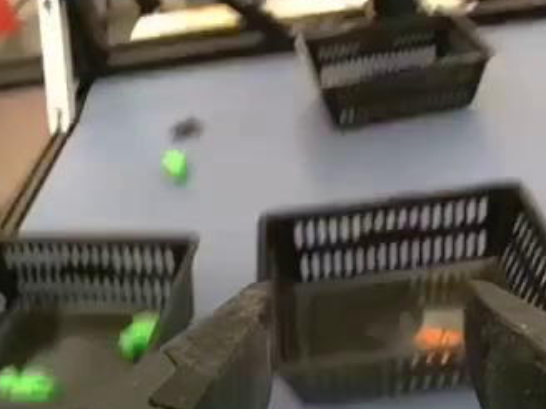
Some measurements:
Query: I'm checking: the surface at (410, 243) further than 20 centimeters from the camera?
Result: Yes.
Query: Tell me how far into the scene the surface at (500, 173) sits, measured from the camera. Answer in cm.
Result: 39.6 centimeters.
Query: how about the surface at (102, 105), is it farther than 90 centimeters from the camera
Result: No.
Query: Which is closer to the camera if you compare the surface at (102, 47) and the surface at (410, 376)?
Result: The surface at (410, 376).
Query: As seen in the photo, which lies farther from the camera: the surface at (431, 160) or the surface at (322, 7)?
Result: The surface at (322, 7).
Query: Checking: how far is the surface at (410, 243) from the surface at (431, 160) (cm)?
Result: 12.5 centimeters.
